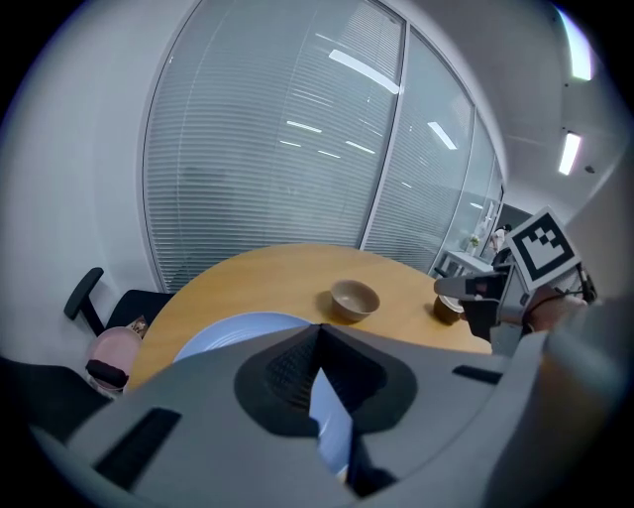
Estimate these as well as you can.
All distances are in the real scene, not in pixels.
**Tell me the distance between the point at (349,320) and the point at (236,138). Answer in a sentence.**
The real-world distance between the point at (349,320) and the point at (236,138) is approximately 27.3 in.

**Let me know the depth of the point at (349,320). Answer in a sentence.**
The camera sees the point at (349,320) at a depth of 12.1 in.

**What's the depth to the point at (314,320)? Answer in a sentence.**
Along the camera's viewing axis, the point at (314,320) is 11.5 in out.

